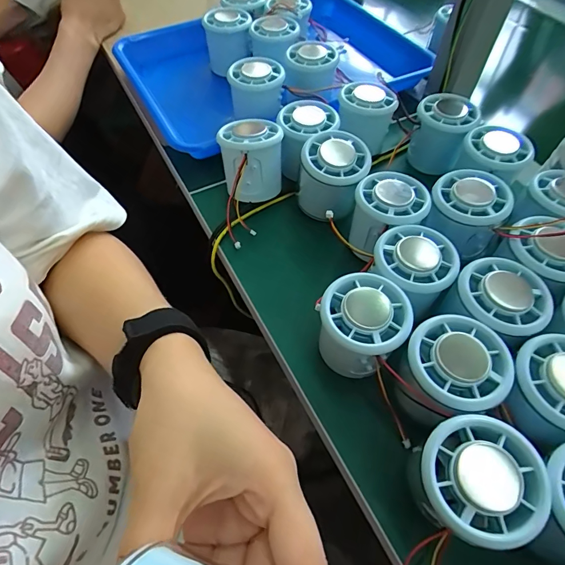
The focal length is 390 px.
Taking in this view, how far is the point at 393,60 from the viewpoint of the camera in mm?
502

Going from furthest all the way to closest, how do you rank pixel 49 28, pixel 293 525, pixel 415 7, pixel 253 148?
1. pixel 49 28
2. pixel 415 7
3. pixel 253 148
4. pixel 293 525

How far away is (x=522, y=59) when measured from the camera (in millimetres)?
826

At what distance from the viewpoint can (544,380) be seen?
21.6 centimetres

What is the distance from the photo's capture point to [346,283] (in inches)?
10.12

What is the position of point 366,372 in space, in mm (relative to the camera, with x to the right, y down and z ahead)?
(58, 61, 265)

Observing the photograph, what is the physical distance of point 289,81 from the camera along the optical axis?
1.273ft

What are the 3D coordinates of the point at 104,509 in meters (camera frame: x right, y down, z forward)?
(-0.114, 0.145, 0.248)

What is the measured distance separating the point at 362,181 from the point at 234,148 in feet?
0.356

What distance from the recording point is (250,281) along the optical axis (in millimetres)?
315

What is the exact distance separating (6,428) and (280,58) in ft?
1.271

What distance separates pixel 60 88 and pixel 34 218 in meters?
0.332

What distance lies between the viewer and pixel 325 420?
26.1 centimetres

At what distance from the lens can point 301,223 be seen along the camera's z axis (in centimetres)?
35.3

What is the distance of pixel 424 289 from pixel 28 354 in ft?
0.780

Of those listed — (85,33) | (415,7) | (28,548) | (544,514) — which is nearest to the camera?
(544,514)

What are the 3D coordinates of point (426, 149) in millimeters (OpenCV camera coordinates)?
(141, -130, 380)

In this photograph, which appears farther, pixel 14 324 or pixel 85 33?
pixel 85 33

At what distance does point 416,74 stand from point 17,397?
472 millimetres

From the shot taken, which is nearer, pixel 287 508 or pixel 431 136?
pixel 287 508

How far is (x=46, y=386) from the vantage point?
0.229 m

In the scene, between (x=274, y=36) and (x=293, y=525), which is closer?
(x=293, y=525)

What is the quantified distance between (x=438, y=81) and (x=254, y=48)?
0.699 feet
